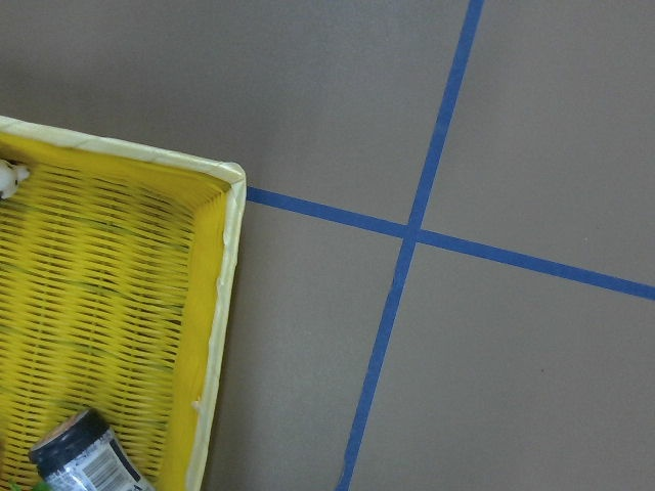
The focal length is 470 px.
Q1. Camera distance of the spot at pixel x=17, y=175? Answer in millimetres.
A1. Estimated at 311 millimetres.

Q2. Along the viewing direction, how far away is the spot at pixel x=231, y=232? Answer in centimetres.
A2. Its depth is about 27.4 centimetres.

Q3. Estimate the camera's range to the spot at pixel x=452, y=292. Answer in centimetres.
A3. Around 35.7 centimetres.

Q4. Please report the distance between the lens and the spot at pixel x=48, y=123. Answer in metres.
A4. Roughly 0.334 metres.

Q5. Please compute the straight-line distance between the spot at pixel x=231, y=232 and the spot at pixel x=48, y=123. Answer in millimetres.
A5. I get 173 millimetres.

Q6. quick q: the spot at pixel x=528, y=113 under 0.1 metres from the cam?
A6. no

